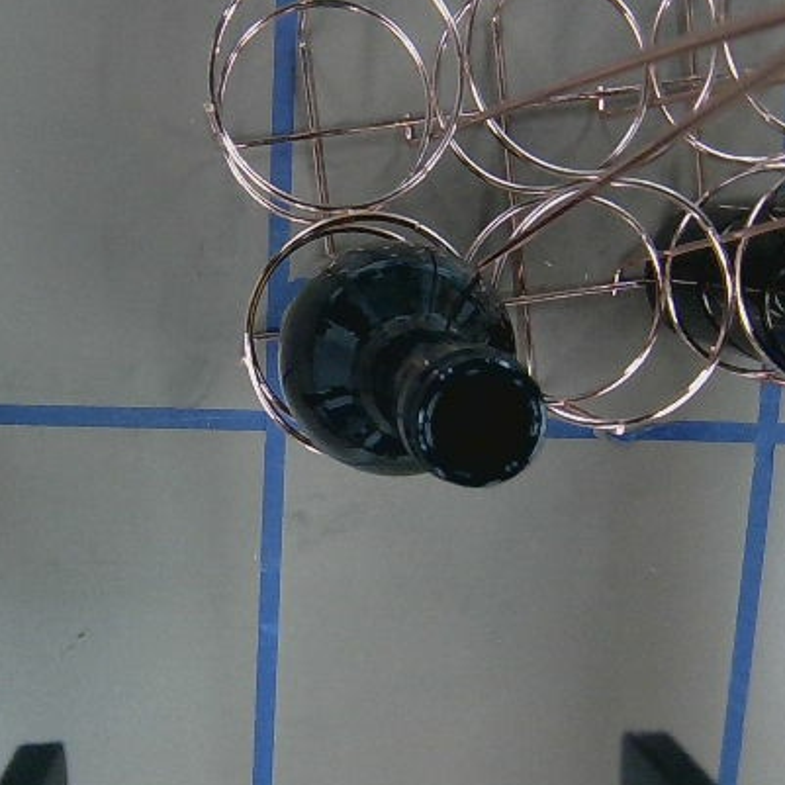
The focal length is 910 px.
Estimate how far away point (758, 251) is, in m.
0.320
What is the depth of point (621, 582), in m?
0.446
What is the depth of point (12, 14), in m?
0.407
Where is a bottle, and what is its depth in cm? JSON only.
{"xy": [404, 378], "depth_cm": 20.1}
